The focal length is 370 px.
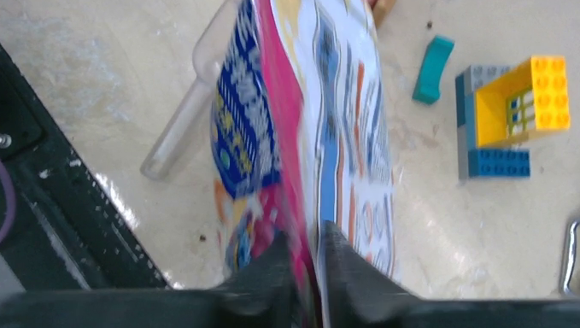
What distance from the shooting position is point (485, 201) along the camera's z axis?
426 millimetres

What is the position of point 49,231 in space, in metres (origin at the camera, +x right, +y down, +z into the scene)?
(-0.242, 0.068, 0.387)

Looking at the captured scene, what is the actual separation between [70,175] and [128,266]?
0.113 m

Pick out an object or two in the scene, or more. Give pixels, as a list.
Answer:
- bag (322, 120)

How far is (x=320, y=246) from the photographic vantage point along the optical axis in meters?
0.128

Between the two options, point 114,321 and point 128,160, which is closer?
point 114,321

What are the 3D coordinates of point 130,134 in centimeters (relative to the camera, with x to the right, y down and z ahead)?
(-17.1, -3.1, 41.3)

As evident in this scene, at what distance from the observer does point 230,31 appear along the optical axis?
0.438 meters

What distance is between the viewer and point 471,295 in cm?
40.7

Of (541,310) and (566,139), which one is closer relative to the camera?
(541,310)

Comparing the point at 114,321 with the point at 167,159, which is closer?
the point at 114,321

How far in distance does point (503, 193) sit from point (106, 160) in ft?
1.493

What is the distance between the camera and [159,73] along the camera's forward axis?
1.396 ft

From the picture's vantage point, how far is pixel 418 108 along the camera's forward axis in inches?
17.25

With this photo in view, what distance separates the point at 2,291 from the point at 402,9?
1.746 ft

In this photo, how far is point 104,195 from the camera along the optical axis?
0.400 meters

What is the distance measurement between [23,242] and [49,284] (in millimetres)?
50

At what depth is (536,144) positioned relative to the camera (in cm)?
44.2
